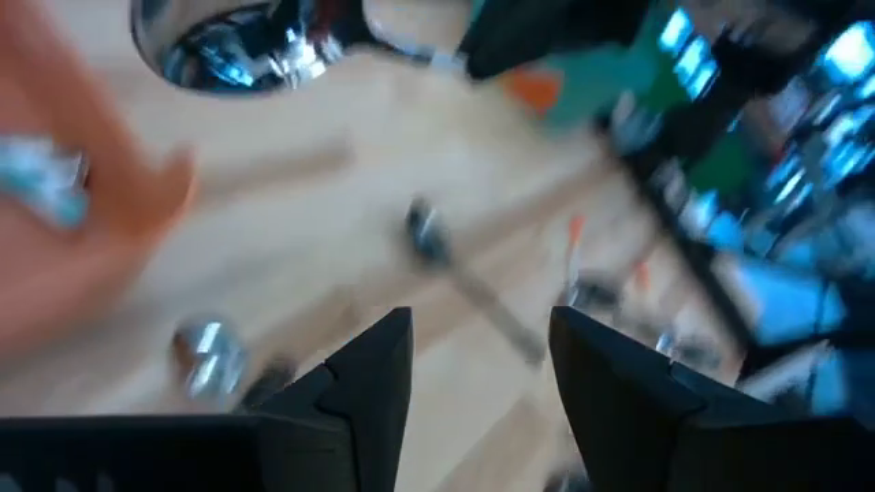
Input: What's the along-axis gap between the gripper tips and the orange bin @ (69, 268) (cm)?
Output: 14 cm
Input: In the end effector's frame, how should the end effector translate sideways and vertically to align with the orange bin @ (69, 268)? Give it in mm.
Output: left by 229 mm, then down by 42 mm
